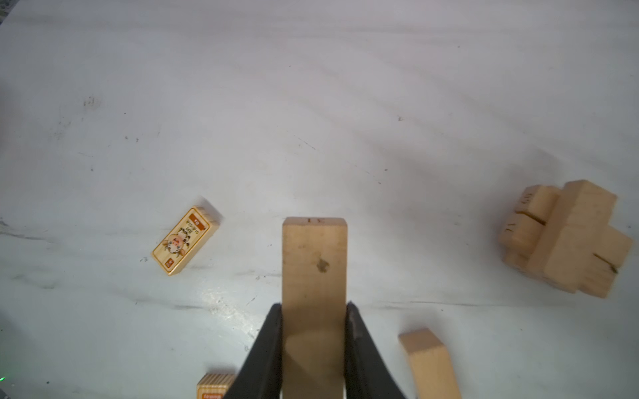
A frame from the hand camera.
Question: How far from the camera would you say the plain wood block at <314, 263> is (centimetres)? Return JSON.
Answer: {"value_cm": 8.5}

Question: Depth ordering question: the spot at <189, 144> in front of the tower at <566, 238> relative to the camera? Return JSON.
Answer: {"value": false}

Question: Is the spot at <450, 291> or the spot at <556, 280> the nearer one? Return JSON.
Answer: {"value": "spot at <556, 280>"}

